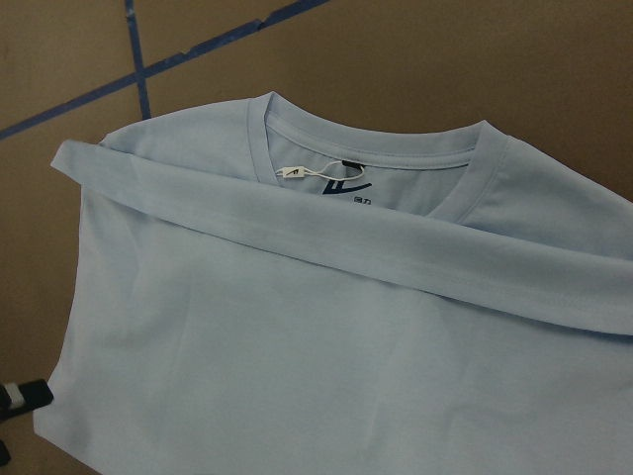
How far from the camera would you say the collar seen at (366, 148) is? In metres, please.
0.326
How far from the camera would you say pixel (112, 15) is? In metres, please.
0.420
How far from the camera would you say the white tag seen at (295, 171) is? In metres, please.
0.348
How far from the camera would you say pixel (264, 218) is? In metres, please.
0.355
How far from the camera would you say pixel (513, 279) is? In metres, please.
0.289
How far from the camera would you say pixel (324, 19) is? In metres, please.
0.340
